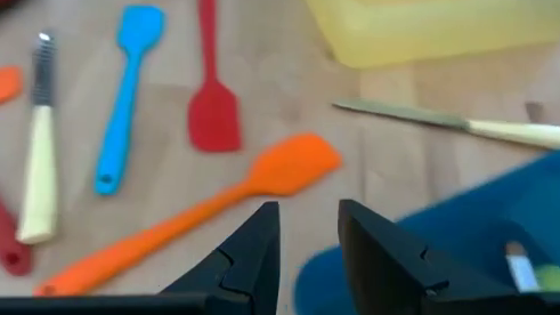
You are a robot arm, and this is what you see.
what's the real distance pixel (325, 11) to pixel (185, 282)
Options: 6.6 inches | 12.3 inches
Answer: 12.3 inches
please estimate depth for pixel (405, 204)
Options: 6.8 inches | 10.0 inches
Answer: 10.0 inches
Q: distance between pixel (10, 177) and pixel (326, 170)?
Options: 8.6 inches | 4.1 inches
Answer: 8.6 inches
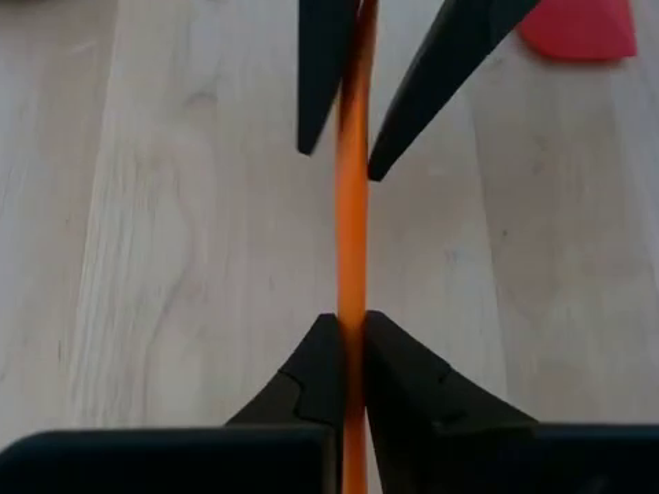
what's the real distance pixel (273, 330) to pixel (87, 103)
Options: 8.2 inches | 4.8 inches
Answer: 4.8 inches
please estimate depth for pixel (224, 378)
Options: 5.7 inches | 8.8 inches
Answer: 5.7 inches
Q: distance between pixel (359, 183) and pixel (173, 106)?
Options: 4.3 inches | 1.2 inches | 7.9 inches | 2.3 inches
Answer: 4.3 inches
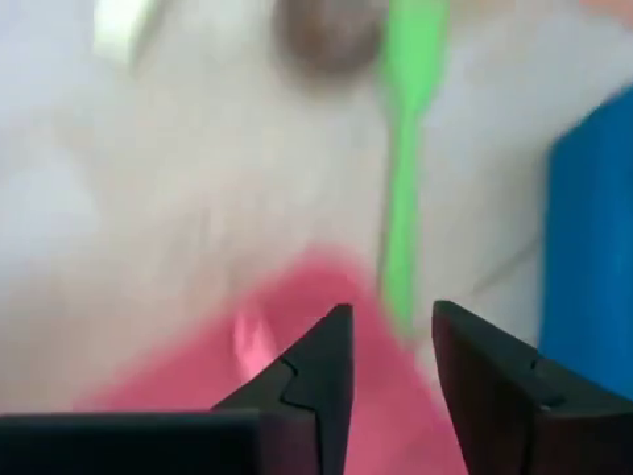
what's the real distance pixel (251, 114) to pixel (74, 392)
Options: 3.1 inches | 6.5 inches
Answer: 6.5 inches
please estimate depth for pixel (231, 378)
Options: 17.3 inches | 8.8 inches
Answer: 8.8 inches
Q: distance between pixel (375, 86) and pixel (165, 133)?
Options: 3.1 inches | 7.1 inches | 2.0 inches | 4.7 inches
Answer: 4.7 inches
